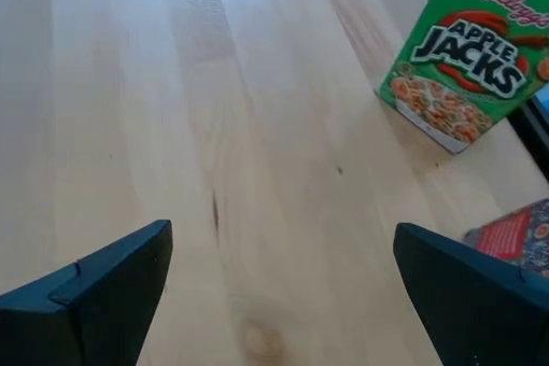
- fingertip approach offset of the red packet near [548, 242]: 3 centimetres.
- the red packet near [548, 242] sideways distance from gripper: Right 12 centimetres.
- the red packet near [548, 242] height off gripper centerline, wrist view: Down 2 centimetres.
